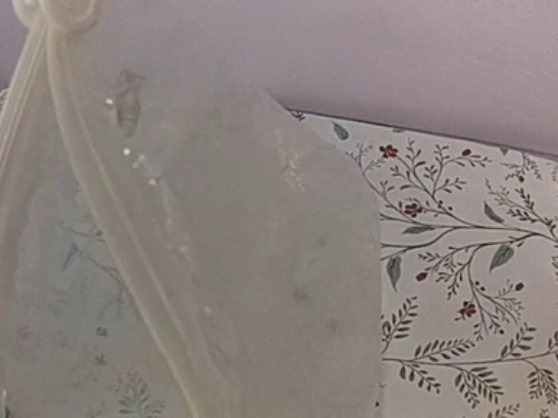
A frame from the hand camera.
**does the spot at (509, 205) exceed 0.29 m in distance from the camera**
yes

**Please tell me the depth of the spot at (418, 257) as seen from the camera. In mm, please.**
Estimated at 402 mm.

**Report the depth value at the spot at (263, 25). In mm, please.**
Approximately 477 mm.

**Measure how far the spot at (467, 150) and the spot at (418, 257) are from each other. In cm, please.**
approx 13.8 cm

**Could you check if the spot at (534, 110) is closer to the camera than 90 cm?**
yes

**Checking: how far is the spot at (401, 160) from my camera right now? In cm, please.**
It's 47.1 cm away.

